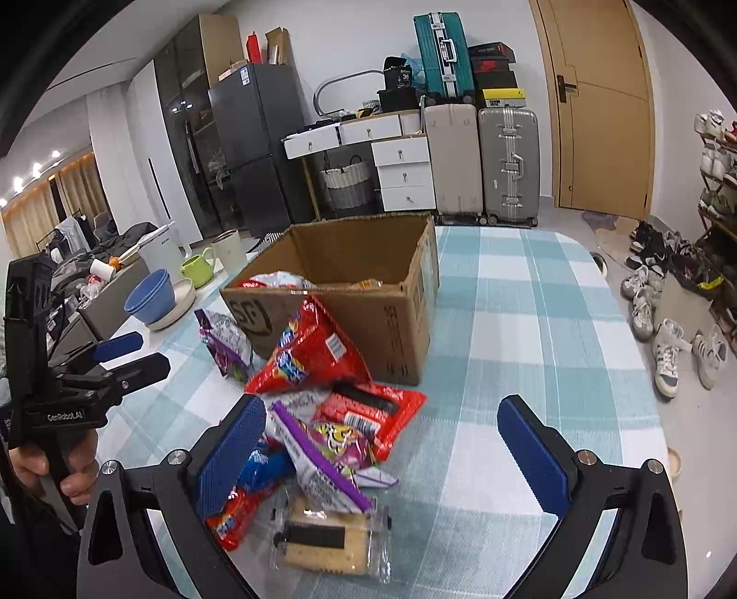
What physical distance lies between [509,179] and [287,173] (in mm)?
1708

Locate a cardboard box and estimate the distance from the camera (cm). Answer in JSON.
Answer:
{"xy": [395, 322], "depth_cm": 22.2}

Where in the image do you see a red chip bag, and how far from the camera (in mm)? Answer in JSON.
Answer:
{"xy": [308, 355], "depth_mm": 219}

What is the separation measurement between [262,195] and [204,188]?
1.001 meters

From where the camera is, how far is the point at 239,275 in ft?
0.986

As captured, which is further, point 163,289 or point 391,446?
point 163,289

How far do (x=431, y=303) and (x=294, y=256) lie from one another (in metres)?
0.220

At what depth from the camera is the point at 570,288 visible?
34.8cm

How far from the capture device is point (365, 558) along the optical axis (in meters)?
0.143

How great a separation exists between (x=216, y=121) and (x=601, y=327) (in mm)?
2978

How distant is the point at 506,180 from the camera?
149.7 centimetres

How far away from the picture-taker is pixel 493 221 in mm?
1739

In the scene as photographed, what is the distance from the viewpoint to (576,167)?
5.337 feet

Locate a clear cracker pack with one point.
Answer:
(327, 539)

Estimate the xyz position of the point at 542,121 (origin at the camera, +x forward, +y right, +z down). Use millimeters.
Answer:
(1525, 1241, -1537)

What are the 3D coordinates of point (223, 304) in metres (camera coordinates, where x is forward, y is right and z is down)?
(0.483, -0.304, -0.029)

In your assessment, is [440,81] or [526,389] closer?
[526,389]

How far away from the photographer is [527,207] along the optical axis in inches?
61.24

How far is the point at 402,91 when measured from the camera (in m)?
1.403
